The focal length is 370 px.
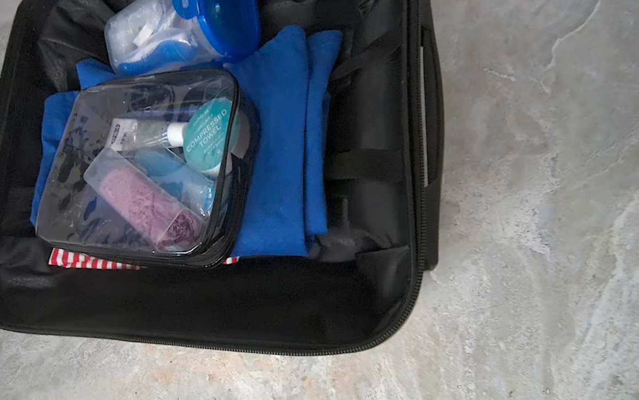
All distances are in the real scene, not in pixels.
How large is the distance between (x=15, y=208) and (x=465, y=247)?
16.01 inches

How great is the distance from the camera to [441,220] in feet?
1.063

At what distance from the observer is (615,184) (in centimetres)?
30.1

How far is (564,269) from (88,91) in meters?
0.421

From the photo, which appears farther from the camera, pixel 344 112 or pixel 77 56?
pixel 77 56

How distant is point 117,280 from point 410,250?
293 millimetres

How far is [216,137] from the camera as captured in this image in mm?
287

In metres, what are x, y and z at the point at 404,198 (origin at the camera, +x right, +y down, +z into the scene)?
(0.053, 0.001, 0.249)

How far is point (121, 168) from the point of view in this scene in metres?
0.308

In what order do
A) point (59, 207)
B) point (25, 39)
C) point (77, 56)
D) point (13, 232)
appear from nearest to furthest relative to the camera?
point (59, 207), point (13, 232), point (25, 39), point (77, 56)

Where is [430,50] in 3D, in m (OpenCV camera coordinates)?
(0.077, -0.098, 0.290)

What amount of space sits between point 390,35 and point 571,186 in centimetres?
17.5

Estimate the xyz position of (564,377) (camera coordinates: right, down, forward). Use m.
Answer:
(0.173, 0.119, 0.274)

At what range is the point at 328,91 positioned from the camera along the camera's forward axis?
0.336 metres

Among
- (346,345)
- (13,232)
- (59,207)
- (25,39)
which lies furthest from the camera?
(25,39)

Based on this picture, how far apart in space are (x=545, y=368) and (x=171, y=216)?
11.62 inches

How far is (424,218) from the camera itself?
0.798 feet

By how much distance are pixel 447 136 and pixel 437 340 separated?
0.162 meters

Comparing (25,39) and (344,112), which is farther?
(25,39)

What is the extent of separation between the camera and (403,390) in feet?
0.967

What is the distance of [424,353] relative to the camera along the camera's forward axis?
29.9 cm

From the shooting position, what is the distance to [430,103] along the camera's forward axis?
27.9 cm
